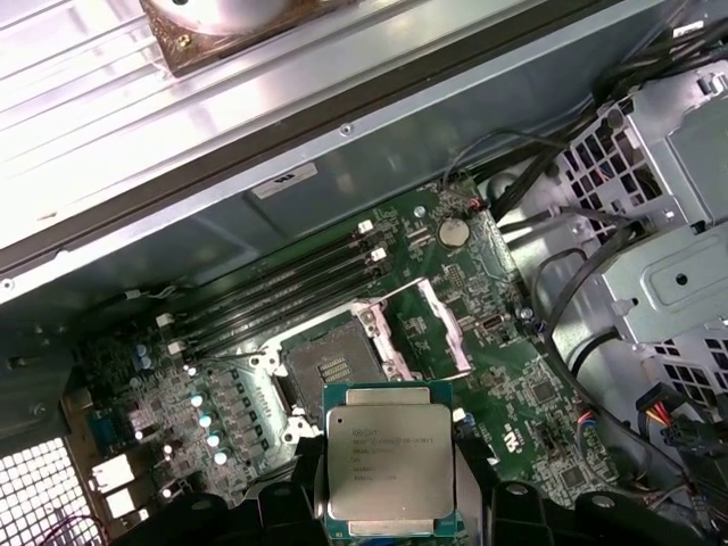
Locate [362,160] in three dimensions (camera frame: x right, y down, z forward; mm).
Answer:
(-1, -55, 210)

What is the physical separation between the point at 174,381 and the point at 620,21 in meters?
0.32

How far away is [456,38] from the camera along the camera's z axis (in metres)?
0.34

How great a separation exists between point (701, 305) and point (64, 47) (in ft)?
1.54

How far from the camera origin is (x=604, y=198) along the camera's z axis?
28.8 cm

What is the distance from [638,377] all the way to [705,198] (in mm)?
138

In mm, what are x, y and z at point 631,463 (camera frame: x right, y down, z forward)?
(182, 125, 302)

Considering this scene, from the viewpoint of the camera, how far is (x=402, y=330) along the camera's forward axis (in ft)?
1.01

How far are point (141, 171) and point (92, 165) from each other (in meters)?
0.04

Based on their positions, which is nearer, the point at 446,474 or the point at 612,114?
the point at 446,474

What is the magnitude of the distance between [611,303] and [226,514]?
0.21m

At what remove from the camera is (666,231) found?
23.0 centimetres

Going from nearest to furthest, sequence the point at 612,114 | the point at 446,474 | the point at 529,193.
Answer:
the point at 446,474
the point at 612,114
the point at 529,193

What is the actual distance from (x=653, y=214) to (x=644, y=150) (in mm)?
37

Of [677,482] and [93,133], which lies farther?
[93,133]

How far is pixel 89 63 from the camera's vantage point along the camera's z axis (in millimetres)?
351

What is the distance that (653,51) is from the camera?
23.3 cm

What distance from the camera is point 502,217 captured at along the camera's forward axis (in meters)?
0.33

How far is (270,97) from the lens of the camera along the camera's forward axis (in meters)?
0.34

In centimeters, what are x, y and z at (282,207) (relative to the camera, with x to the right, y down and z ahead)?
(-4.2, -3.7, 23.4)

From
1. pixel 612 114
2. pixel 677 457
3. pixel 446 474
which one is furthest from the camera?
pixel 677 457

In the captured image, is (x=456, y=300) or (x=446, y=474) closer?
(x=446, y=474)

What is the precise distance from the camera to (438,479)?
0.490 feet
